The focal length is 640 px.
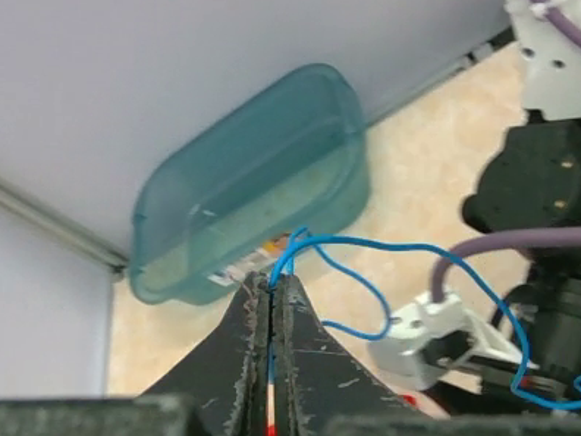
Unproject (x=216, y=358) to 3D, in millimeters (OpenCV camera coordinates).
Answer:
(-11, 21, 93)

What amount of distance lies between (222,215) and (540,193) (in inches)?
25.21

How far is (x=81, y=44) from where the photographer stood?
30.54 inches

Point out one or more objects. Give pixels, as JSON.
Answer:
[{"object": "thin blue wire", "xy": [357, 241]}]

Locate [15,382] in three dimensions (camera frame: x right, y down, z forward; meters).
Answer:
(-0.361, 0.215, 0.818)

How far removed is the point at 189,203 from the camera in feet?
3.115

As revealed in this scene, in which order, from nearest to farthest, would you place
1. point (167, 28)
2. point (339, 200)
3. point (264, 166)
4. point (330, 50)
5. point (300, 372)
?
point (300, 372), point (339, 200), point (167, 28), point (330, 50), point (264, 166)

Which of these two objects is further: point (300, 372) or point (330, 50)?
point (330, 50)

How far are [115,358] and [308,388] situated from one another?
35.15 inches

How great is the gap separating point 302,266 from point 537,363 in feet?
1.452

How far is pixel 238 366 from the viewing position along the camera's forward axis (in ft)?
0.296

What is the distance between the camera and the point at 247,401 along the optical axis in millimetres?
79

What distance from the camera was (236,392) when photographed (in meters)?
0.080

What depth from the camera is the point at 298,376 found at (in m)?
0.087

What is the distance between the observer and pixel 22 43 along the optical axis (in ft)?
2.505

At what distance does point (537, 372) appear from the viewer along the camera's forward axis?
34.0 cm

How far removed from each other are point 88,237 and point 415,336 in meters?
0.803

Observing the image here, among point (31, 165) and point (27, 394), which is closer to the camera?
point (27, 394)
